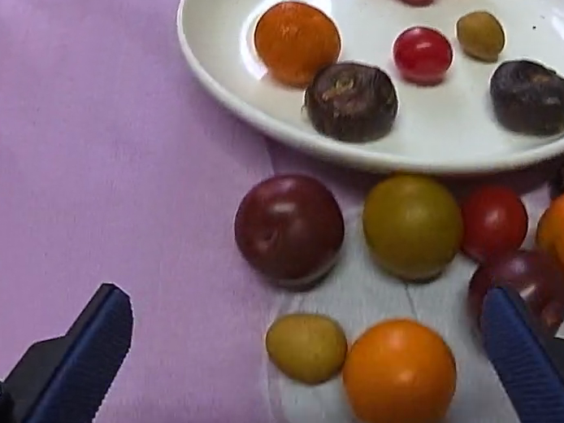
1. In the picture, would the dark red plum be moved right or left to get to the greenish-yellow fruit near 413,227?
right
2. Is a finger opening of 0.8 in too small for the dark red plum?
Yep.
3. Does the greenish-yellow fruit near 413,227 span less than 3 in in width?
Yep.
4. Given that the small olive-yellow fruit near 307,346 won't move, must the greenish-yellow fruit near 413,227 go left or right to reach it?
left
